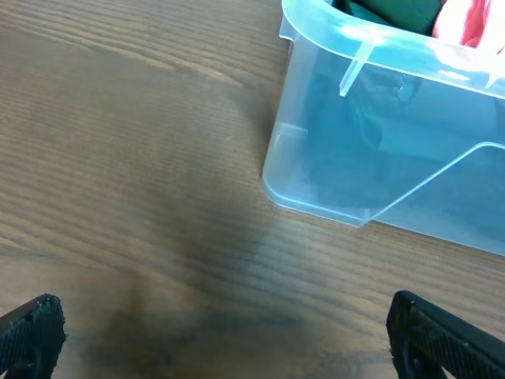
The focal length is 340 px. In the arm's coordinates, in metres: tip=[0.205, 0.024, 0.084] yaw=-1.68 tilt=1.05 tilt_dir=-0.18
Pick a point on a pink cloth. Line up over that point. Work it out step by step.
Pink cloth: pixel (502, 26)
Going straight down, the gripper lands at: (190, 360)
Offset right in the image: about 0.128 m
Offset up in the image: about 0.126 m
Image right, in the arm's axes = (cos(yaw), sin(yaw)) = (cos(-1.68), sin(-1.68)) = (-0.109, -0.994)
Image up, in the arm's axes = (-sin(yaw), cos(yaw)) = (0.994, -0.109)
Move = offset right * image right + offset up * image up = 0.128 * (-0.109, -0.994) + 0.126 * (0.994, -0.109) = (0.111, -0.141) m
Goal = tip + move = (0.205, 0.024) + (0.111, -0.141) = (0.316, -0.117) m
Distance to move = sqrt(0.111^2 + (-0.141)^2) = 0.179 m
Lined up already (within 0.02 m)? 0.179 >= 0.02, so no
